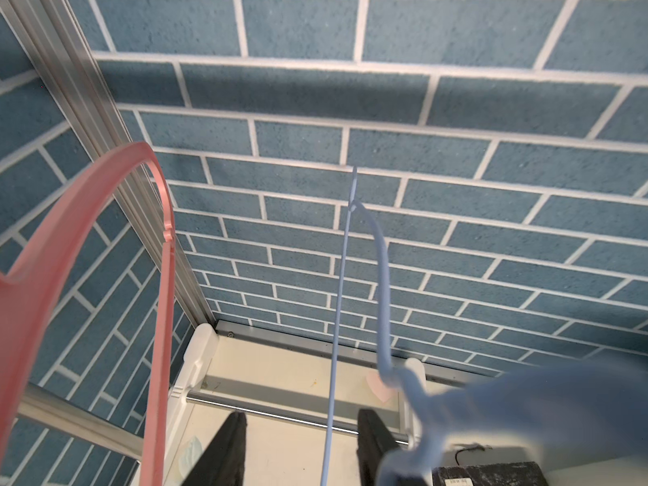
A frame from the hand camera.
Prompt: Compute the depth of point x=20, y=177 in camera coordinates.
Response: about 219 millimeters

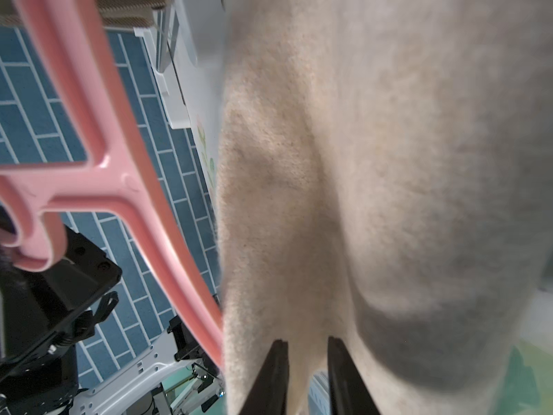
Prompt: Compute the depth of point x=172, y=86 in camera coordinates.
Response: about 585 millimeters

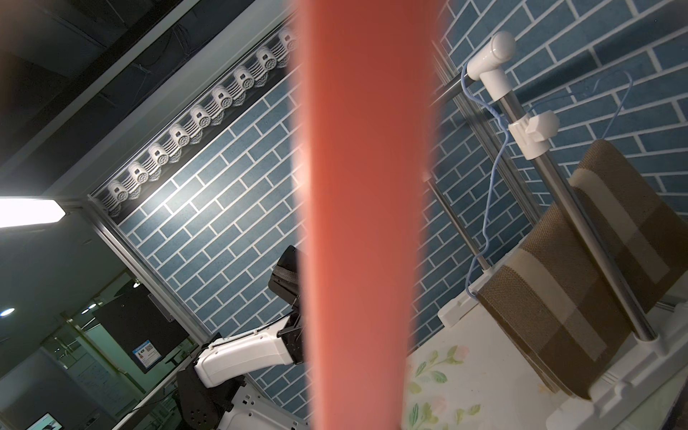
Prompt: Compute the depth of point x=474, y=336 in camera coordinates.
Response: about 627 millimeters

